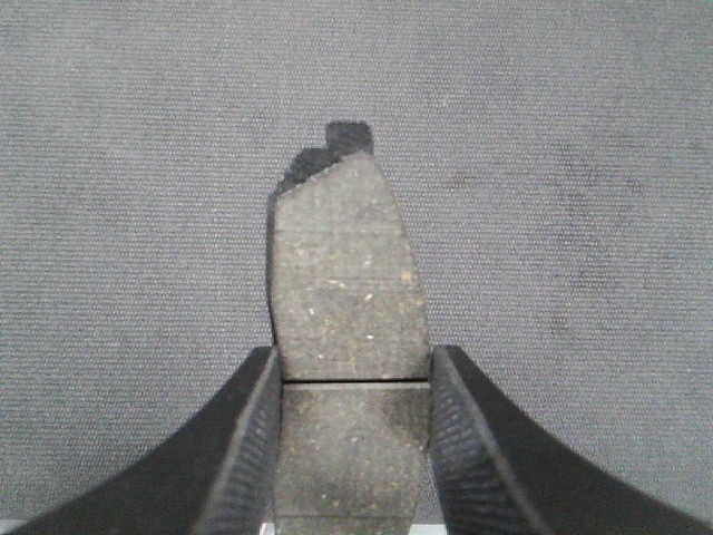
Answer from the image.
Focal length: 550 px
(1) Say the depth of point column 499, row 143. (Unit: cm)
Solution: 27.1
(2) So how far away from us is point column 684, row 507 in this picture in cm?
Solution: 25.7
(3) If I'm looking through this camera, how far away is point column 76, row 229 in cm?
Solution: 26.0
